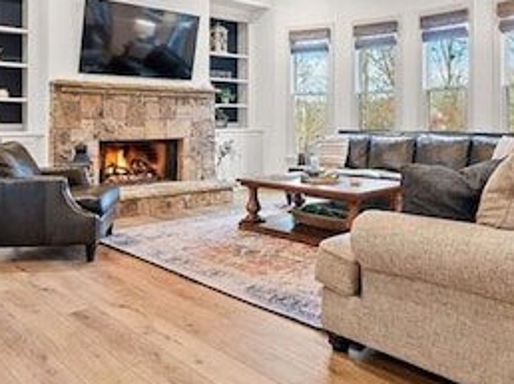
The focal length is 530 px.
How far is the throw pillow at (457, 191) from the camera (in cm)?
201.8
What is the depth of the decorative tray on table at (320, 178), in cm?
460.2
